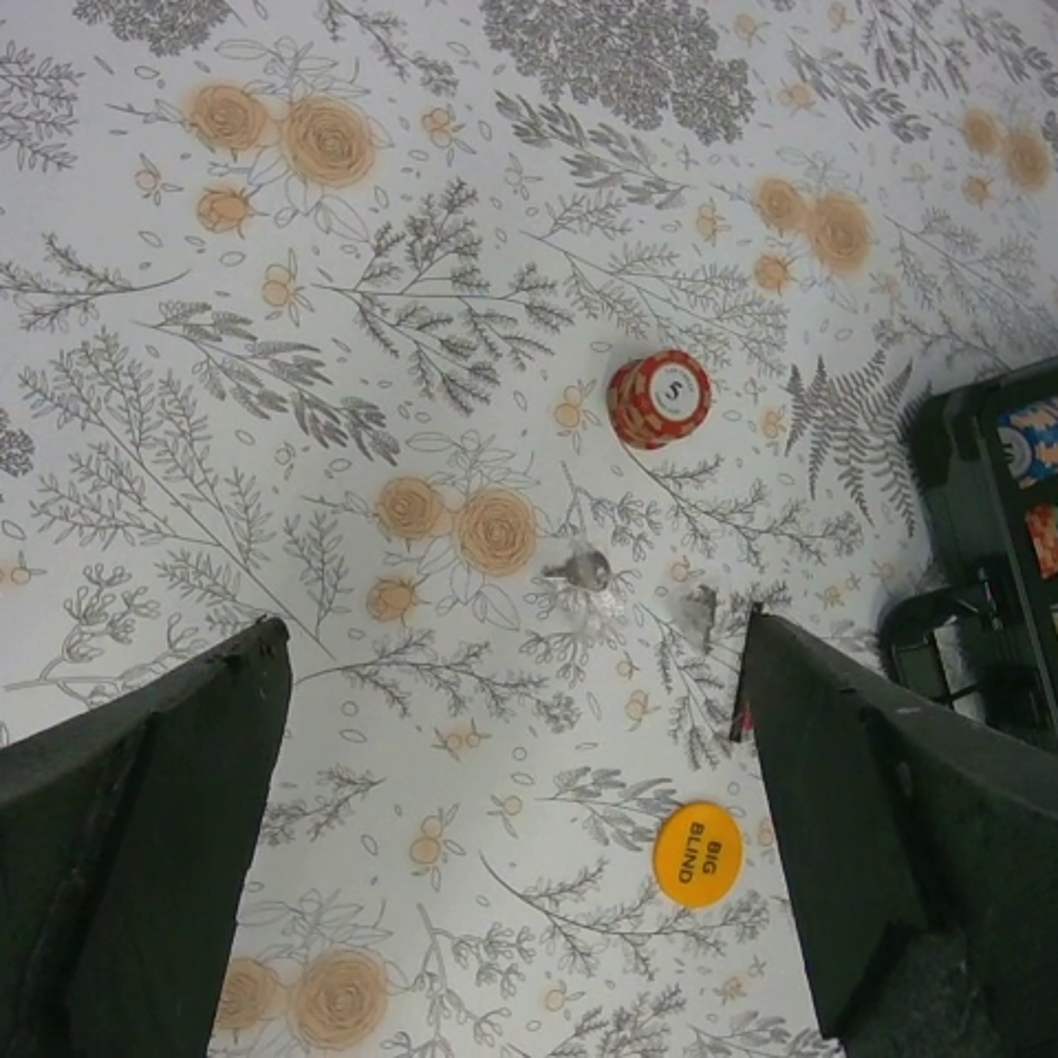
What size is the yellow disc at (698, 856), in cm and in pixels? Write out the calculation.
Actual size ≈ 5.0 cm
Edge pixels: (698, 801), (698, 907)
Apparent size = 907 - 801 = 106 px
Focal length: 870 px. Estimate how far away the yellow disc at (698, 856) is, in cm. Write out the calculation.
Distance from the camera = focal length · actual size / apparent size = 870 · 5.0 / 106 = 41.0 cm
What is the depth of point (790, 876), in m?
0.126
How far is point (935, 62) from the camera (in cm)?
51.5
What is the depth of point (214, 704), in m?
0.114
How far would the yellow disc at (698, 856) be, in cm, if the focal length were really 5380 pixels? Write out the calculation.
Distance from the camera = focal length · actual size / apparent size = 5380 · 5.0 / 106 = 253.8 cm
